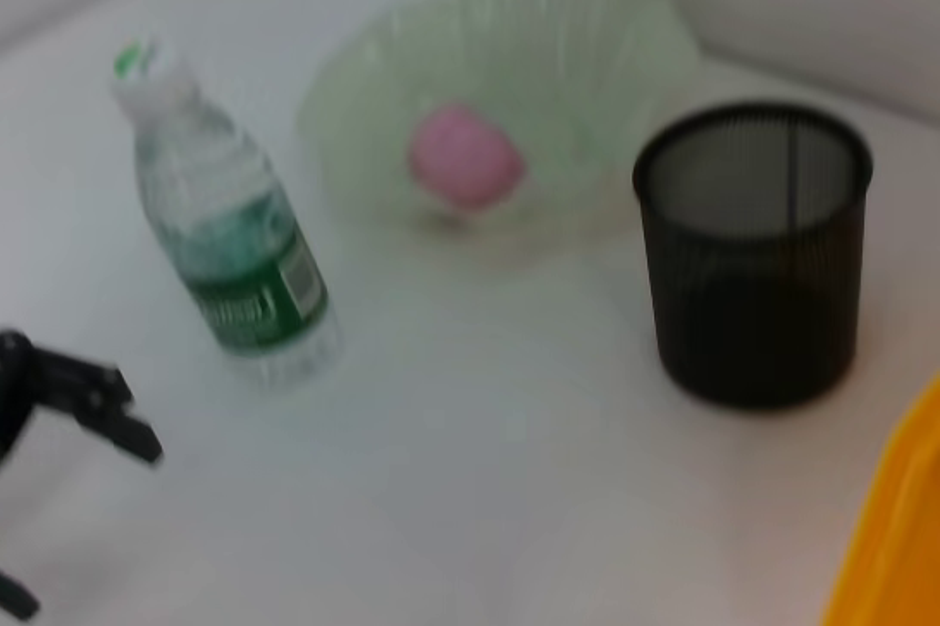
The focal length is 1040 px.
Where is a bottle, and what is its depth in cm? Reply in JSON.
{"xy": [226, 227], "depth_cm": 43.6}
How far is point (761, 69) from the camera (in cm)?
59.4
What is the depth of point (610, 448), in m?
0.43
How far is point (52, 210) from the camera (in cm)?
67.0
